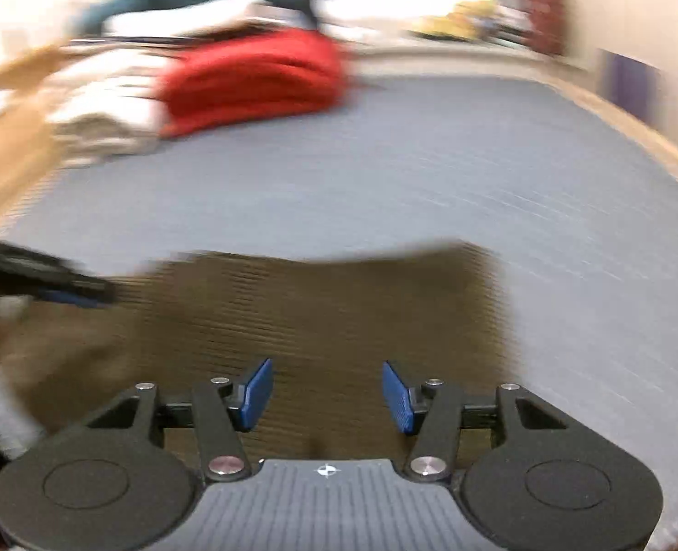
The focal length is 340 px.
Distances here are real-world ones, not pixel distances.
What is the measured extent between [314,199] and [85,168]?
1121 millimetres

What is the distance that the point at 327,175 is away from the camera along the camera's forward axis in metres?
0.581

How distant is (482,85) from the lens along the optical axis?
1042 millimetres

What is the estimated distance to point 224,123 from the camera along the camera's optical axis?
3.000 feet

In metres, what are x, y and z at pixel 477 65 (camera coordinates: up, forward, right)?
(0.877, 1.152, 0.583)

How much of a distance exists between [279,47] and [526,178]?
71.1cm

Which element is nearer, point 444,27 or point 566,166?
point 566,166

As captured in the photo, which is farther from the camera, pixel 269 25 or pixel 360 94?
pixel 360 94

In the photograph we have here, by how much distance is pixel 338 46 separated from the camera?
99.4cm

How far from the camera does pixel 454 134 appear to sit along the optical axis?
2.208 feet

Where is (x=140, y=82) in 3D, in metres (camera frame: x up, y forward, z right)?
(0.635, 0.848, -0.639)

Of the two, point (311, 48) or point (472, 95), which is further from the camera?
point (472, 95)

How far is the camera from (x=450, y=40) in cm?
118.6

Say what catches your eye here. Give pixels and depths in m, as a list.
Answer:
- pants [331, 308]: 0.274 m

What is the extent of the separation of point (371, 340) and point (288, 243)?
226 mm

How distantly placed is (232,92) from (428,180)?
2.117 feet

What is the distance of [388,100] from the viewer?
3.097 feet

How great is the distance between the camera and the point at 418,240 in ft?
1.335
